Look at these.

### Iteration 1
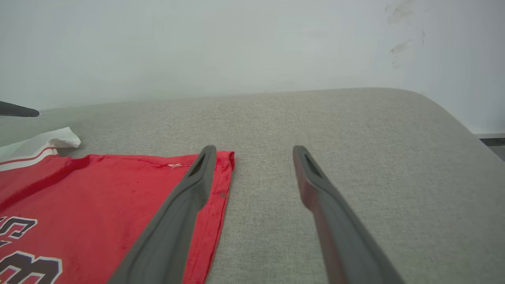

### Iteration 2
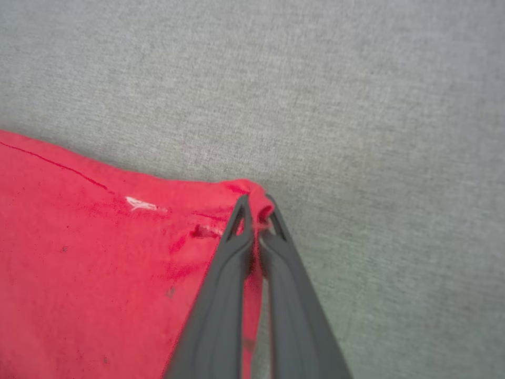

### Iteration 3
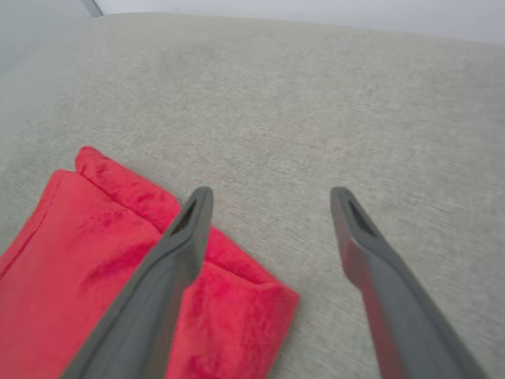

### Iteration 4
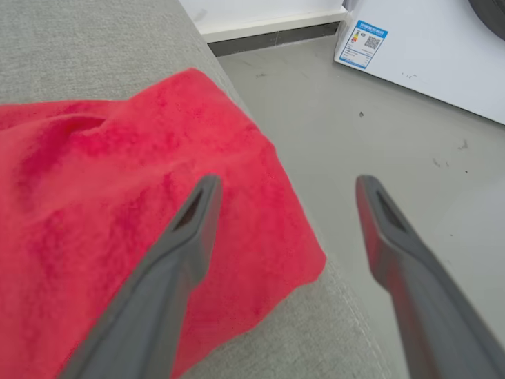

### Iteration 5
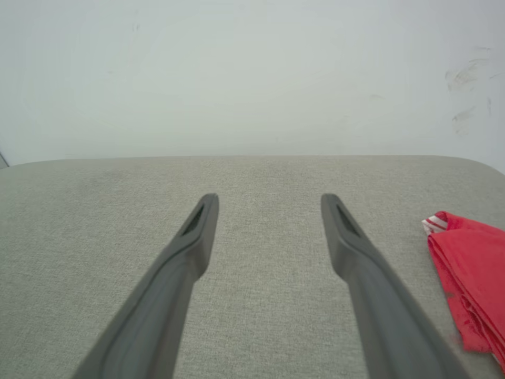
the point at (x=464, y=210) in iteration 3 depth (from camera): 186 millimeters
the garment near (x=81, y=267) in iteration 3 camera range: 202 millimeters
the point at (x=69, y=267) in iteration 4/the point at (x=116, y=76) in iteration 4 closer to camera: The point at (x=69, y=267) in iteration 4
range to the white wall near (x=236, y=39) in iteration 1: 506 millimeters
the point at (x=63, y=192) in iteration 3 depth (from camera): 238 millimeters
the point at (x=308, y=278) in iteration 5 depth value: 259 millimeters
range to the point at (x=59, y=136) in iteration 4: 156 millimeters
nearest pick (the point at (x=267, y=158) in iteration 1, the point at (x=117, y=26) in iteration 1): The point at (x=267, y=158) in iteration 1
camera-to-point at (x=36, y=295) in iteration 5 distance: 280 millimeters
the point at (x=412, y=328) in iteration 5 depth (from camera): 54 millimeters
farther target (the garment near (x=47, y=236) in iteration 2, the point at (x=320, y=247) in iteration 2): The garment near (x=47, y=236) in iteration 2
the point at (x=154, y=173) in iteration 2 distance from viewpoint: 147 millimeters
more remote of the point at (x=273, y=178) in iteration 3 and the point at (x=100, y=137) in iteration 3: The point at (x=100, y=137) in iteration 3
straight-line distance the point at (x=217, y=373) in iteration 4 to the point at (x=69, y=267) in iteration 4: 70 millimeters
